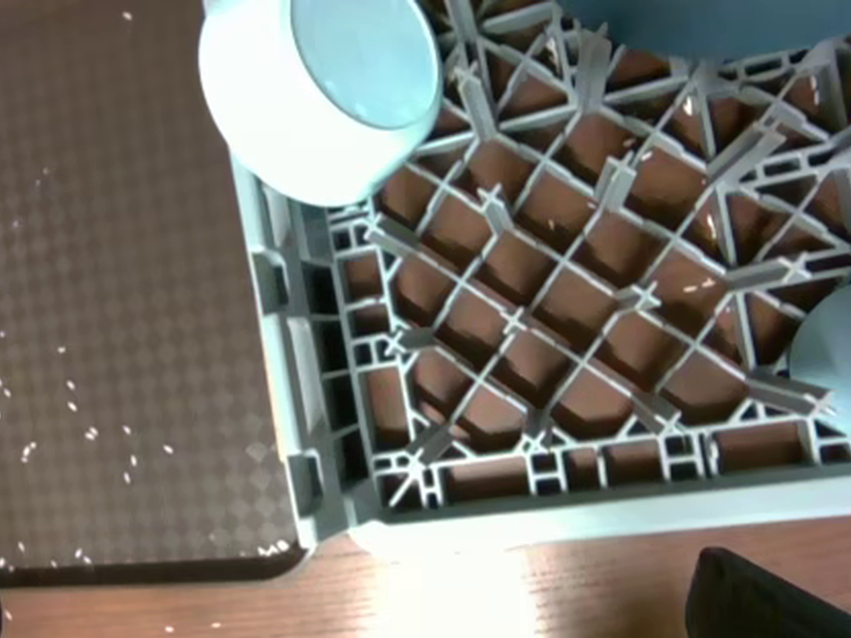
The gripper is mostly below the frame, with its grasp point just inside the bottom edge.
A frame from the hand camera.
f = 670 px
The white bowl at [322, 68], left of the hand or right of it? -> Horizontally, the white bowl at [322, 68] is offset from the gripper to the left.
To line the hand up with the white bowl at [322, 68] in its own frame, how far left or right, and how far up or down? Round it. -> The alignment correction needed for the white bowl at [322, 68] in gripper coordinates is 1cm to the left and 7cm up.
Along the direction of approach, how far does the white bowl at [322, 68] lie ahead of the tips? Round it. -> The forward distance from the fingertips along the tool axis to the white bowl at [322, 68] is 23cm.
